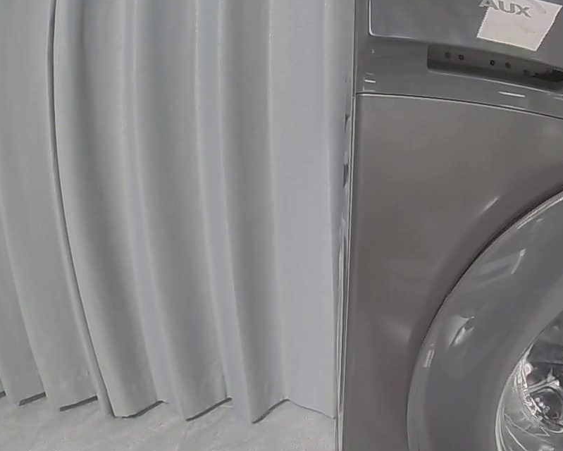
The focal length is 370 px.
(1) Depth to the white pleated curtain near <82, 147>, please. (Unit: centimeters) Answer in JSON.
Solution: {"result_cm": 82.3}
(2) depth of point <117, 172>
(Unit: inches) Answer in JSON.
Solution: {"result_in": 34.2}
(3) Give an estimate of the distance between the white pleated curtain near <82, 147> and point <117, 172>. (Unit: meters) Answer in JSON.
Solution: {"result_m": 0.098}
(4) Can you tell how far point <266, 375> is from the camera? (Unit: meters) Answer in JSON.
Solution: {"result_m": 0.891}
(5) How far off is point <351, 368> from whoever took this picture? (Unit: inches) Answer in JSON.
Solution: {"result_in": 12.6}
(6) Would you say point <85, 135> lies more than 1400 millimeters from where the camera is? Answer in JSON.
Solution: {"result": false}
